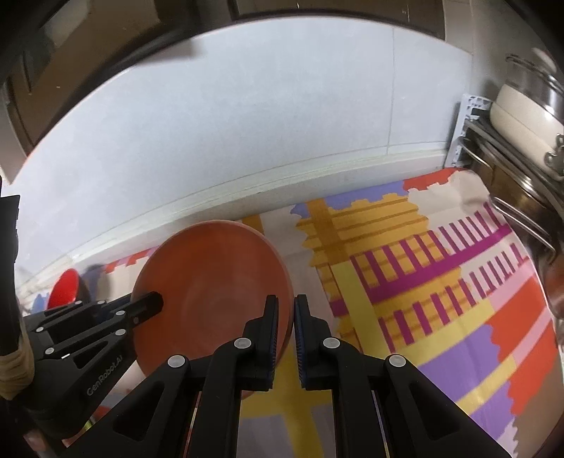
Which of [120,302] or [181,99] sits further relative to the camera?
[181,99]

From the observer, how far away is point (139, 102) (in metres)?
0.15

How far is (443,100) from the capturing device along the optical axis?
0.686 feet

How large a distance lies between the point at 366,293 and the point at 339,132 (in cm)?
19.1

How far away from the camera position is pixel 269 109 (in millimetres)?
198

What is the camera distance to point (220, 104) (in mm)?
180

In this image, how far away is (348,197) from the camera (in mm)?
280

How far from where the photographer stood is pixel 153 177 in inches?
8.58

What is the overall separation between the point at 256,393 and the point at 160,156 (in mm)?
264

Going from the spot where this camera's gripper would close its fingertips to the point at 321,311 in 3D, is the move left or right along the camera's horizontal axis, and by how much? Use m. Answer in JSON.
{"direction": "right", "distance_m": 0.034}

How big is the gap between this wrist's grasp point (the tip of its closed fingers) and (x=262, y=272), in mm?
32

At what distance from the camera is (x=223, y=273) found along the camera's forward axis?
0.17 metres

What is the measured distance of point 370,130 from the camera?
0.24 metres

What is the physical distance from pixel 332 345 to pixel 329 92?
0.781 ft

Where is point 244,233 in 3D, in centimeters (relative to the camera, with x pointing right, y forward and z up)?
(-2.9, 15.1, 0.7)

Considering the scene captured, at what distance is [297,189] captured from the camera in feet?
0.89

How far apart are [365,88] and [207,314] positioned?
285 millimetres

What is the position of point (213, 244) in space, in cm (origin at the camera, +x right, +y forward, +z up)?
(-5.6, 16.2, -0.2)

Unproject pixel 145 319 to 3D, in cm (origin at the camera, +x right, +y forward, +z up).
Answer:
(-10.1, 12.7, -5.6)

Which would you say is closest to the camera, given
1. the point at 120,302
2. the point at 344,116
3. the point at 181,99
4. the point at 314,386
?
the point at 314,386

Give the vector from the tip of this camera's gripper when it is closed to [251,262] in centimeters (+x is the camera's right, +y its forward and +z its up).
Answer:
(-2.6, 2.7, 2.2)

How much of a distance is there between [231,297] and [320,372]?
109mm

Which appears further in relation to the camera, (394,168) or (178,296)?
(394,168)

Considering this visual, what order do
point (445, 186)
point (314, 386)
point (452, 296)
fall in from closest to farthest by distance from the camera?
point (314, 386) → point (452, 296) → point (445, 186)

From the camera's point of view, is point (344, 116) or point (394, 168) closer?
point (344, 116)

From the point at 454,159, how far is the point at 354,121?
0.21 meters

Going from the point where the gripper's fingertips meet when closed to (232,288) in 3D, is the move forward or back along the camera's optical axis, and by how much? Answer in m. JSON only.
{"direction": "forward", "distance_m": 0.034}
